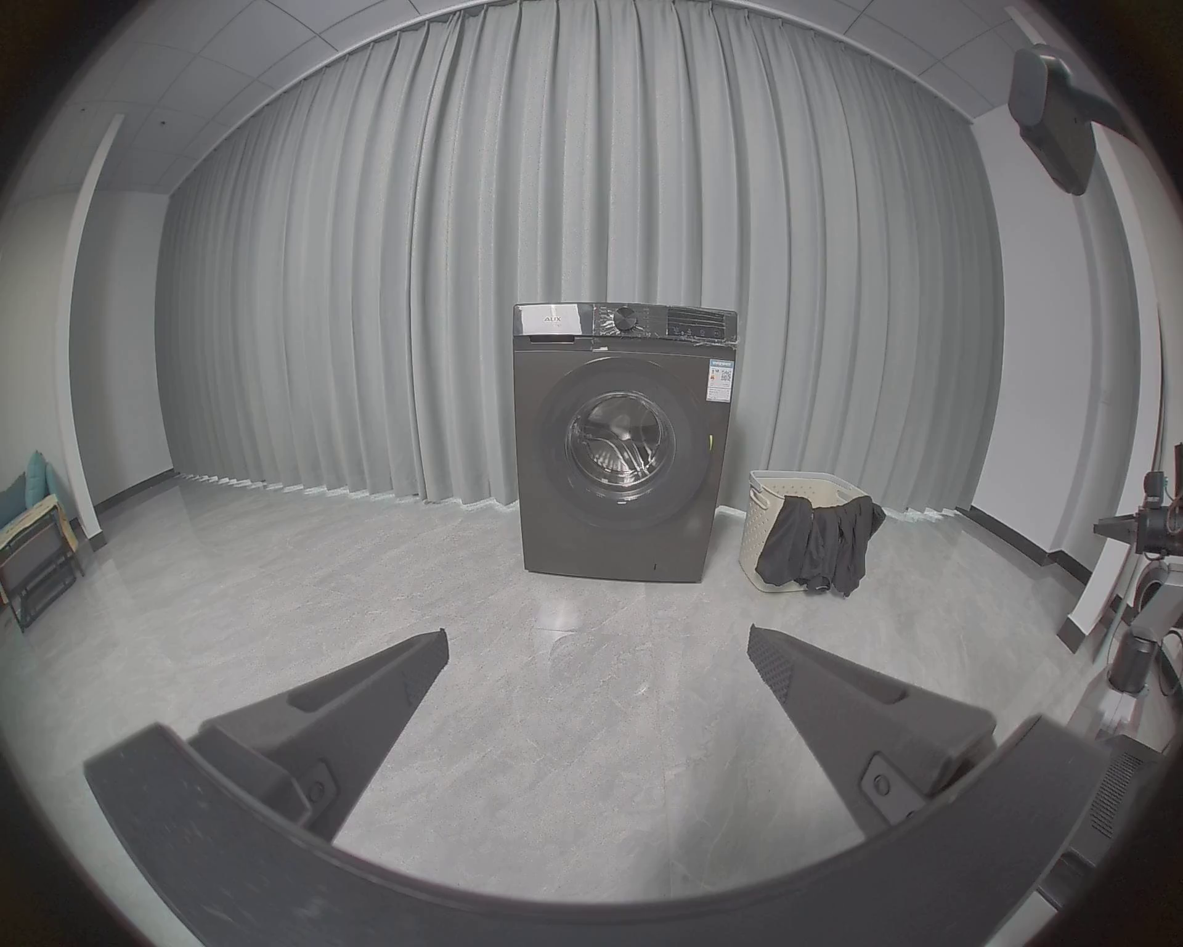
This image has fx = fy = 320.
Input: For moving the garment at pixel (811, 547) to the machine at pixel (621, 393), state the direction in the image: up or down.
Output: up
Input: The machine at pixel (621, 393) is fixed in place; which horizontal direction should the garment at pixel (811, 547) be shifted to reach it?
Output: left
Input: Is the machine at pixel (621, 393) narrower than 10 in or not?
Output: No
